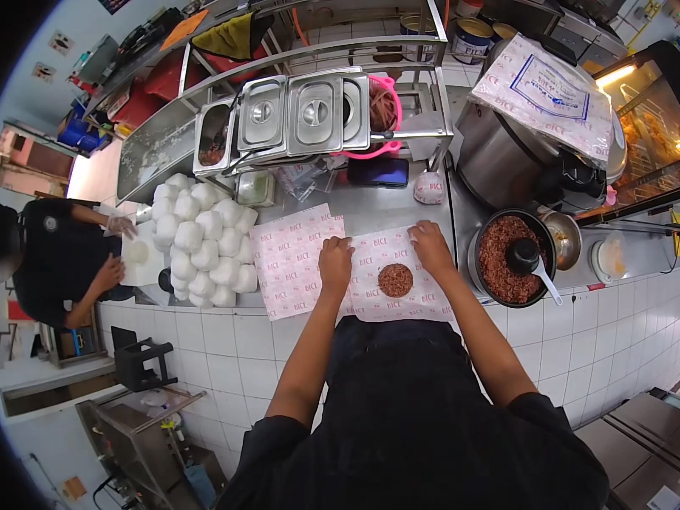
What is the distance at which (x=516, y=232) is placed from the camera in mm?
565

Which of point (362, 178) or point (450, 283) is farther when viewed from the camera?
point (362, 178)

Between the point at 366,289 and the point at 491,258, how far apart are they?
0.33 meters

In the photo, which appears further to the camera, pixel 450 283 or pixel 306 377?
pixel 450 283

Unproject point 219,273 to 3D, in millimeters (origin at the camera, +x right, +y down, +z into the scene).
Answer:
(-328, 47, 653)

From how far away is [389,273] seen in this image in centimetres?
63.0

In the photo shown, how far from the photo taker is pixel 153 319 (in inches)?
70.48

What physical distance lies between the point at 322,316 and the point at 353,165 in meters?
0.45

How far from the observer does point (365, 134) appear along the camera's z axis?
1.505 ft

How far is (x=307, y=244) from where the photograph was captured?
717 mm

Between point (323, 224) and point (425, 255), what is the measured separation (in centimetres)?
29.3

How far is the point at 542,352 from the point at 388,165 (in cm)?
161.0

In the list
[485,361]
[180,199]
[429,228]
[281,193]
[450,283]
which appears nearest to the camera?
[485,361]

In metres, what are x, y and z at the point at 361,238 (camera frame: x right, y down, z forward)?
(0.058, -0.043, 0.693)

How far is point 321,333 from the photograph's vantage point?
498 millimetres

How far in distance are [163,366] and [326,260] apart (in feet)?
6.71

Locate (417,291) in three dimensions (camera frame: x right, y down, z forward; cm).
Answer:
(20.2, 9.7, 66.1)

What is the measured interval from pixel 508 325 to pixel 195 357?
88.72 inches

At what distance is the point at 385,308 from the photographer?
65.1cm

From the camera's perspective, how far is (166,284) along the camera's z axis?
0.77 m

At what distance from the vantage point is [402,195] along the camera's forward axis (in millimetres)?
686

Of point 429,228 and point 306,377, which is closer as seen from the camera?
point 306,377

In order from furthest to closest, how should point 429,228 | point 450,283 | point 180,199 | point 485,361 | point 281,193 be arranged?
point 281,193 → point 180,199 → point 429,228 → point 450,283 → point 485,361
